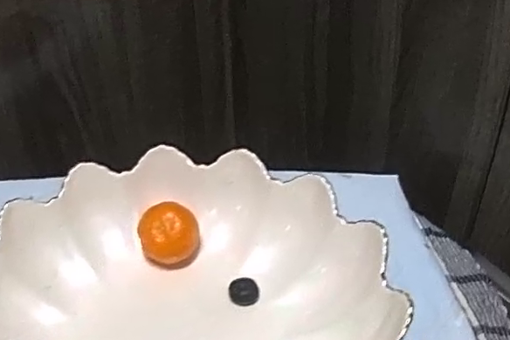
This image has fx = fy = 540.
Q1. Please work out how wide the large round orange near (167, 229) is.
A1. about 4.5 cm

